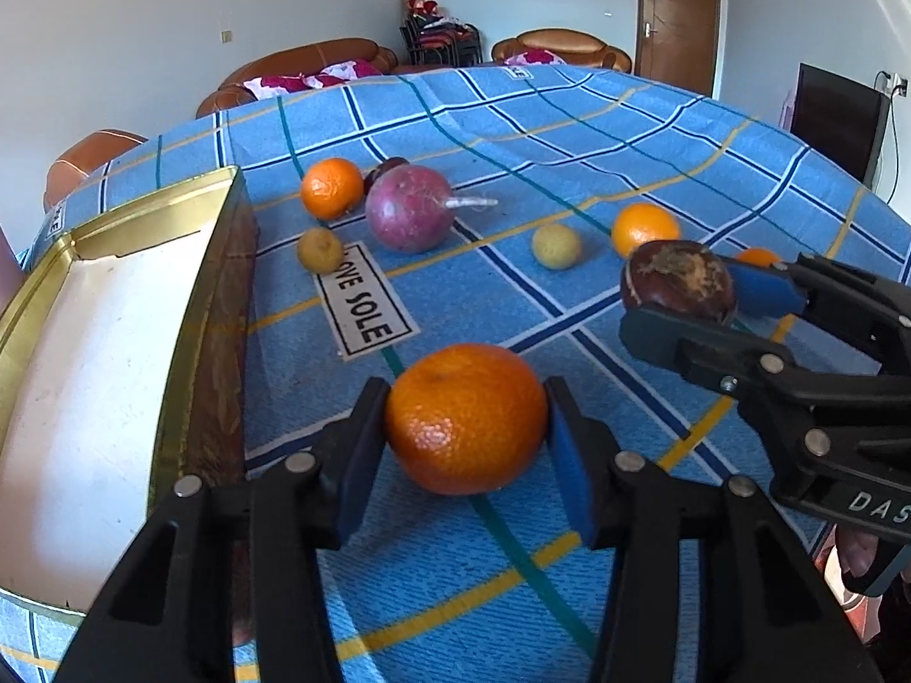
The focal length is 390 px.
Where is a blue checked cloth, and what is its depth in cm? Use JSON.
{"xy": [442, 589], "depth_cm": 9.1}
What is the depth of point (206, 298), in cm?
13.4
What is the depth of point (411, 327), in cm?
18.0
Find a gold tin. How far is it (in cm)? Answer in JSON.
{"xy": [200, 438], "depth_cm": 9.7}
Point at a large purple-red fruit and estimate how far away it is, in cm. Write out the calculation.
Pixel: (410, 218)
Opposite edges: (409, 164), (409, 253)
Size in pixels = 253 - 164 = 89 px
Physical size ≈ 4.9 cm
Distance = focal length * physical size / size in pixels = 390 * 4.9 / 89 = 21.5 cm
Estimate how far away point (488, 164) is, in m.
0.333
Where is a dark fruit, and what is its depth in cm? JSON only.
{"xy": [681, 276], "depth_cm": 11.4}
